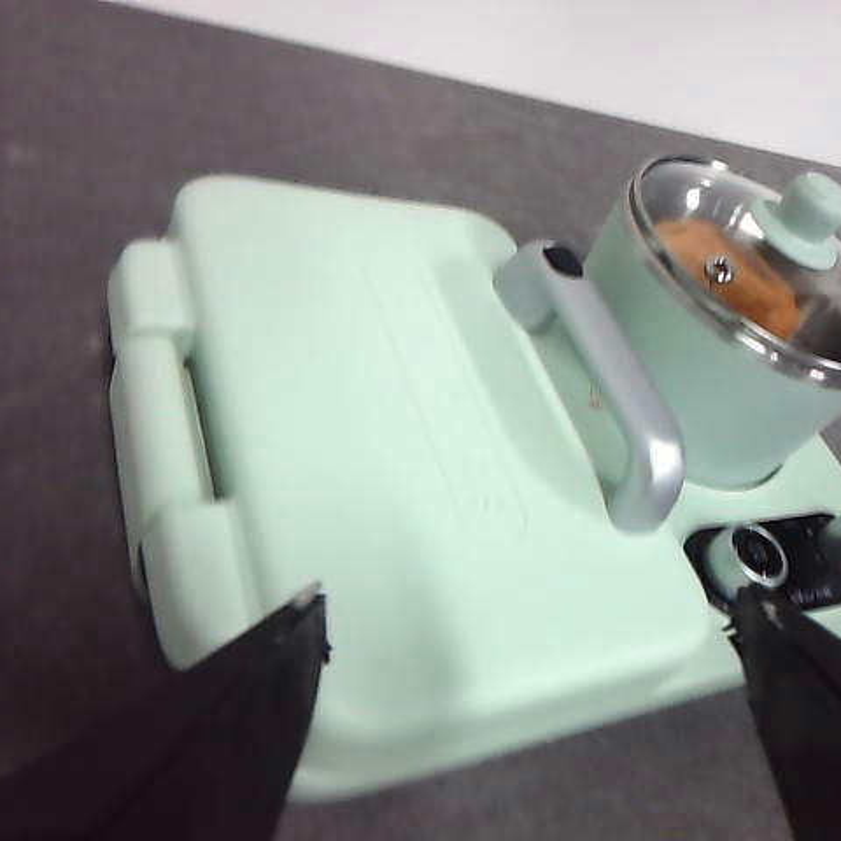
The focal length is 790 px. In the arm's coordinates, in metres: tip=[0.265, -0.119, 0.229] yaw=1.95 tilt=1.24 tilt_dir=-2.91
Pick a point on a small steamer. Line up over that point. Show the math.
Small steamer: at (712, 375)
Spot straight below the gripper: below the image
Gap right in the image ≈ 0.117 m
Gap up in the image ≈ 0.205 m
Image right, in the arm's axes = (cos(yaw), sin(yaw)) = (cos(1.95), sin(1.95)) = (-0.370, 0.929)
Image up, in the arm's axes = (-sin(yaw), cos(yaw)) = (-0.929, -0.370)
Move = gap right · image right + gap up · image up = 0.117 · (-0.370, 0.929) + 0.205 · (-0.929, -0.370) = (-0.234, 0.033) m
New position = tip + move = (0.265, -0.119) + (-0.234, 0.033) = (0.031, -0.086) m
Distance to move = √((-0.234)² + 0.033²) = 0.236 m
Lined up before the move (within 0.02 m)? 0.236 ≥ 0.02, so no
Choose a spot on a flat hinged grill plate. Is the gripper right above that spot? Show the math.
Flat hinged grill plate: at (363, 456)
Spot straight below the gripper: below the image
Gap right in the image ≈ -0.020 m
Gap up in the image ≈ 0.130 m
Image right, in the arm's axes = (cos(yaw), sin(yaw)) = (cos(1.95), sin(1.95)) = (-0.370, 0.929)
Image up, in the arm's axes = (-sin(yaw), cos(yaw)) = (-0.929, -0.370)
Move = gap right · image right + gap up · image up = -0.020 · (-0.370, 0.929) + 0.130 · (-0.929, -0.370) = (-0.113, -0.067) m
New position = tip + move = (0.265, -0.119) + (-0.113, -0.067) = (0.152, -0.186) m
Distance to move = √((-0.113)² + (-0.067)²) = 0.131 m
Lined up (within 0.02 m)? 0.131 ≥ 0.02, so no
